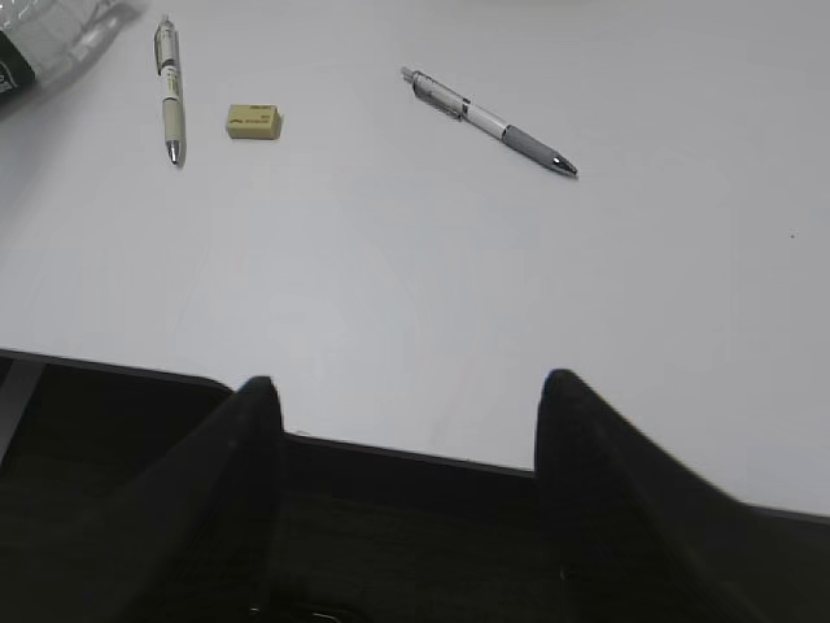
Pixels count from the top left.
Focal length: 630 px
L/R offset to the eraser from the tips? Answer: left 10.2 cm
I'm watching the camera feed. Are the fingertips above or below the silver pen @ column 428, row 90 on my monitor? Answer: below
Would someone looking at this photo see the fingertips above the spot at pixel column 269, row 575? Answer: yes
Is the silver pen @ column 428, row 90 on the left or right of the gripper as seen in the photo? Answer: right
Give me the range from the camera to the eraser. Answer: 42.9 cm
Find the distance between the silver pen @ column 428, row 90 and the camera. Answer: 43.8 cm
